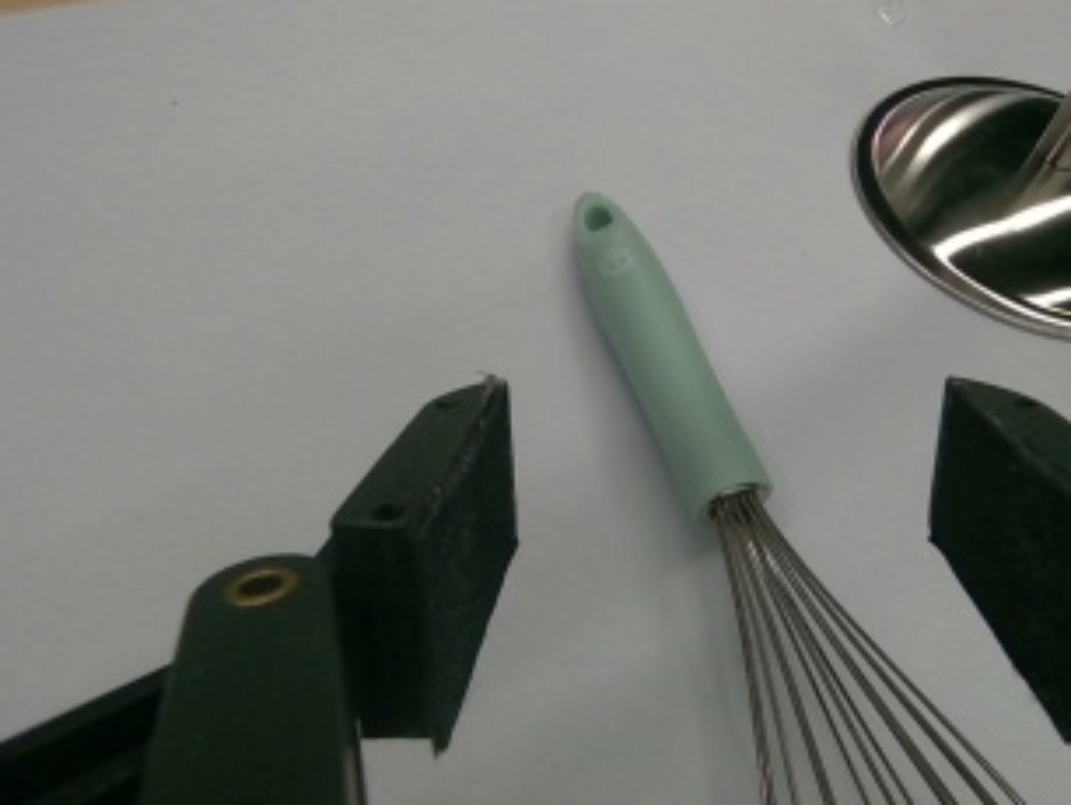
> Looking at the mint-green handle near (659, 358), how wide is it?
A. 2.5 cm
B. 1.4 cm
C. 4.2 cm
A
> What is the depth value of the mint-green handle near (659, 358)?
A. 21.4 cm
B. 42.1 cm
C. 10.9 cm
A
